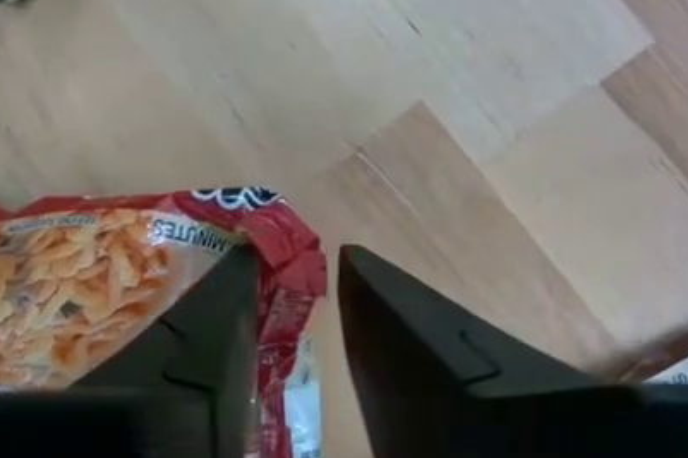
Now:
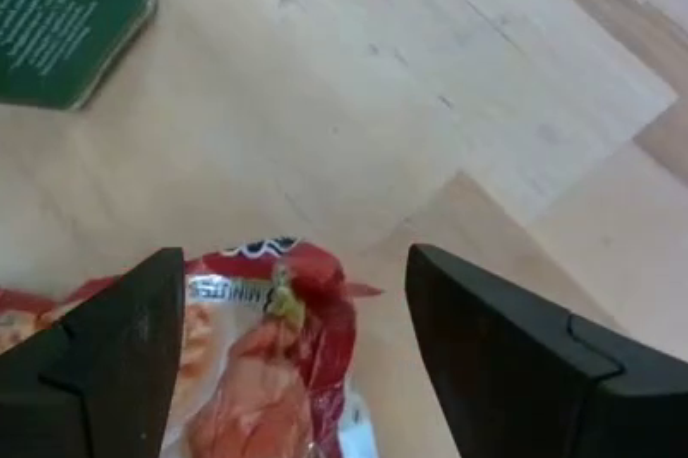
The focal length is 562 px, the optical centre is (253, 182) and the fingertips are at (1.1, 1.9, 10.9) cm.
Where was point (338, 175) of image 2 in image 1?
[292, 97]
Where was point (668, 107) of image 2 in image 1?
[641, 51]
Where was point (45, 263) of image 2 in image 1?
out of view
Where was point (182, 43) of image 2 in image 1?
out of view
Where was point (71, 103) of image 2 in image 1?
out of view
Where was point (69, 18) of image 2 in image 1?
out of view
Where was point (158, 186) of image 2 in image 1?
[102, 96]
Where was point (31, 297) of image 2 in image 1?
out of view
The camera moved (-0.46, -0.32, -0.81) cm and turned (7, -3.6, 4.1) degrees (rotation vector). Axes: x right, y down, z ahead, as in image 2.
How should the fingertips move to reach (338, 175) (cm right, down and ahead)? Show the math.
Same point in image 1: (292, 97)
Lens distortion: small
Without the rotation = (292, 97) rotated by (-7, 3.6, -4.1) degrees = (323, 162)
Parallax in x = 323 - 338 = -15 px
Pixels from centre = 323 - 253 = 70 px
Depth = (focal length * move right - pixels from centre * move ahead) / parallax = (562 * (-0.46) - 70 * (-0.81)) / (-15) = (-258.52 - (-56.7)) / (-15) = -201.82 / (-15) = 13.5 cm
Right of the camera = (x - centre x) * depth / focal length = (338 - 253) * 13.5 / 562 = 2.0 cm
Down from the camera = (y - centre y) * depth / focal length = (175 - 182) * 13.5 / 562 = -0.2 cm
Offset = (right, down, depth) - fingertips = (2.0, -0.2, 13.5) - (1.1, 1.9, 10.9) = (0.9, -2.1, 2.6) cm
Between the fingers? no
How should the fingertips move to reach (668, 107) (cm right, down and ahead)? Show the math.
Same point in image 1: (641, 51)
Lens distortion: small, but the parallax is too slight for a reliable depth
Depth ≈ 12.4 cm
Right of the camera ≈ 9.3 cm
Down from the camera ≈ -1.7 cm
Offset = (right, down, depth) - fingertips = (9.3, -1.7, 12.4) - (1.1, 1.9, 10.9) = (8.2, -3.6, 1.5) cm
Between the fingers? no
